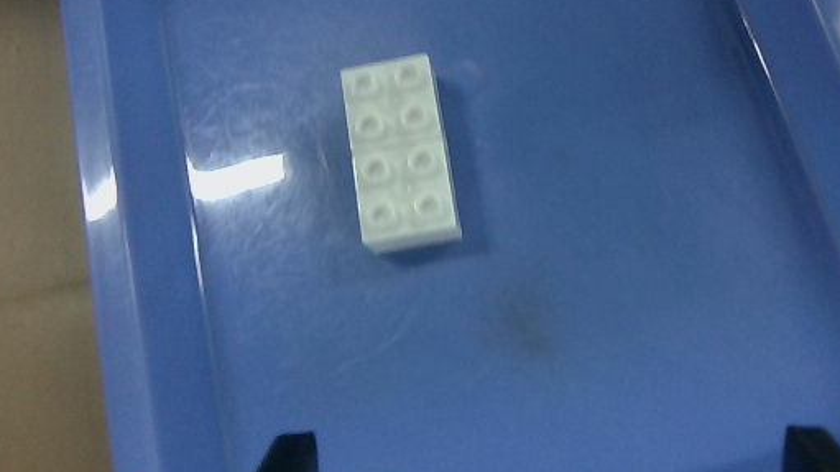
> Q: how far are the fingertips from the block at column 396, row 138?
5in.
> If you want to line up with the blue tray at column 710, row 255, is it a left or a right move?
Right.
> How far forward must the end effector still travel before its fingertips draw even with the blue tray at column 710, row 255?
4in.
